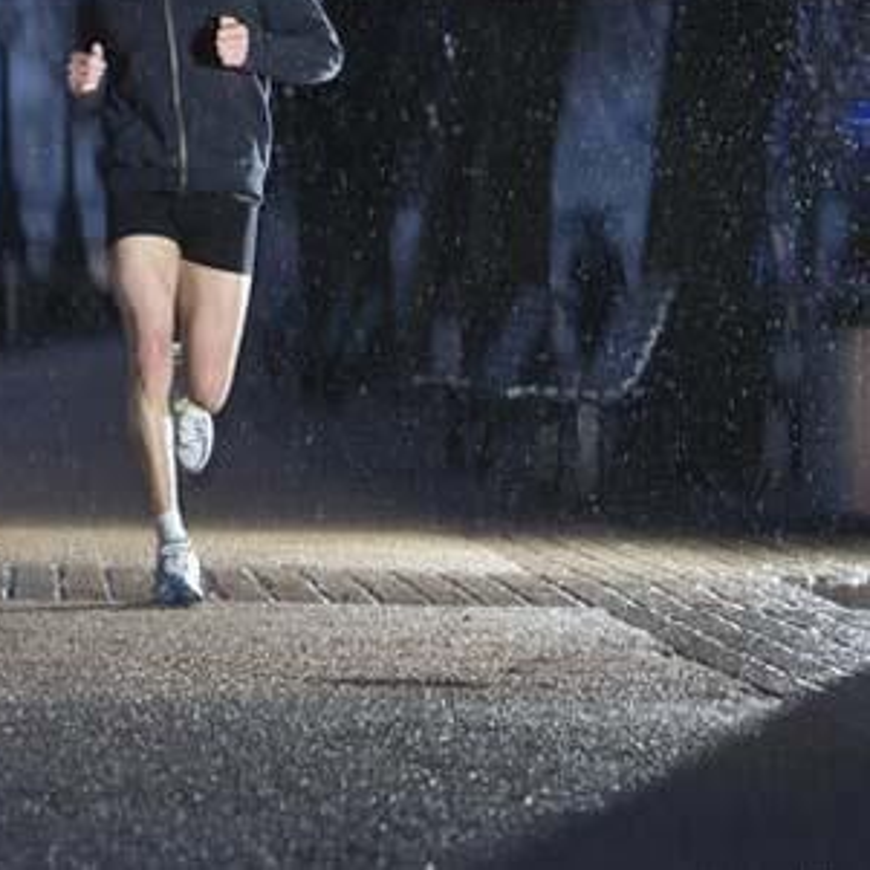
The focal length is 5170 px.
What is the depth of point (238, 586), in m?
15.20
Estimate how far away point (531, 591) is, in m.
15.22
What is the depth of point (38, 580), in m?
14.93
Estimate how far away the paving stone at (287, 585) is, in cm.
1521.1
